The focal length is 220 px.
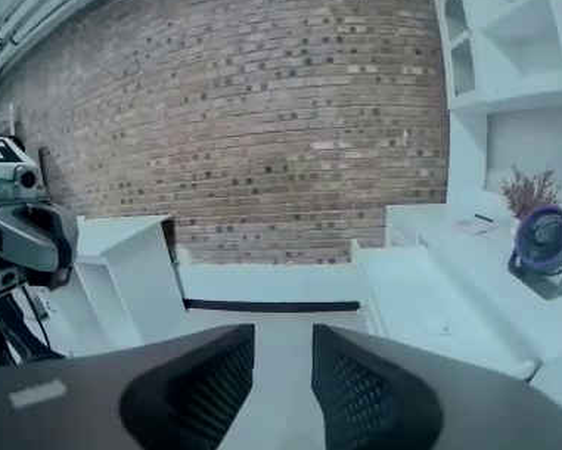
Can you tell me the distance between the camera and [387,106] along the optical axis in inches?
41.94

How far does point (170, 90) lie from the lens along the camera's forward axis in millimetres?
1174

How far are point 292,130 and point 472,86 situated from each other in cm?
96.9

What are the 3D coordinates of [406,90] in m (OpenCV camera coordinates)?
(0.691, -0.743, 1.016)

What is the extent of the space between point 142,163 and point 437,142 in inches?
73.73

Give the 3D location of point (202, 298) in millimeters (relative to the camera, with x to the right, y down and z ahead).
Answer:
(-593, 559, 1593)

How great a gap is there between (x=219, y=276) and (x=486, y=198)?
1.728 metres

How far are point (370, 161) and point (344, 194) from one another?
0.788 feet

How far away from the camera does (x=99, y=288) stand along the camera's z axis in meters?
1.034

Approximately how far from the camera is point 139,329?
1060mm

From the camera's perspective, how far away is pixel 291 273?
4.736ft

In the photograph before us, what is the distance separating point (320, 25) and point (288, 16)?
0.623 feet

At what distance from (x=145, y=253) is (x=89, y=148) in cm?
105.8

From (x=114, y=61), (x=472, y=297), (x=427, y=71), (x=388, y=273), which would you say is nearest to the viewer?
(x=472, y=297)

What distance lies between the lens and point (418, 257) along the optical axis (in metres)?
0.744

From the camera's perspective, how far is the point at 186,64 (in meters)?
1.111

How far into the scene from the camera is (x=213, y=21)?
1.008 m

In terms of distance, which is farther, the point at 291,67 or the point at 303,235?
the point at 303,235

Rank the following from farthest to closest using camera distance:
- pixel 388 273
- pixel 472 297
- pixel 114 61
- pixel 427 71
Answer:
pixel 114 61 > pixel 427 71 > pixel 388 273 > pixel 472 297

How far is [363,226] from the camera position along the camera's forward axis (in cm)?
130.1

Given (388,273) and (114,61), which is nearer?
(388,273)

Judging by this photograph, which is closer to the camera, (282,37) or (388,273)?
(388,273)

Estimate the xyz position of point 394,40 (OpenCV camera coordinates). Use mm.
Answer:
(624, -1022, 931)
